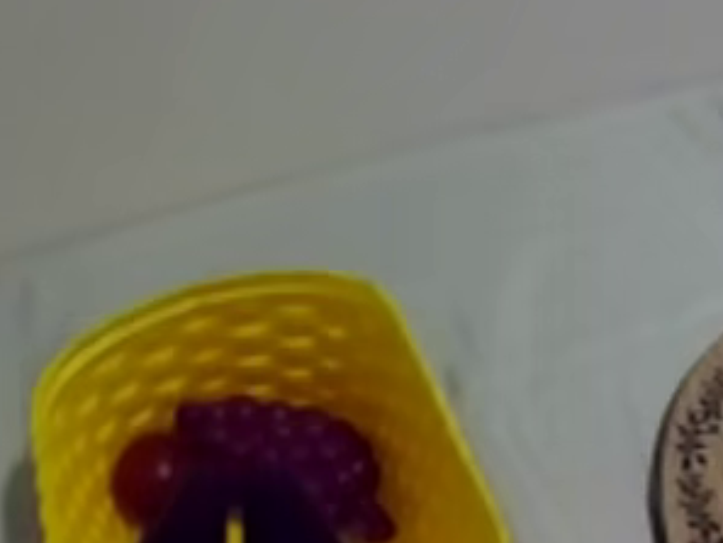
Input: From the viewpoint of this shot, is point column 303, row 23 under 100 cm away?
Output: yes
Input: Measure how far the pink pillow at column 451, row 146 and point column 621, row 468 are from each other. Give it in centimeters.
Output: no pink pillow in this image
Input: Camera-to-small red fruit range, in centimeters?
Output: 49.3 cm
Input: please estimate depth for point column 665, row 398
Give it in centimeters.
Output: 55.4 cm
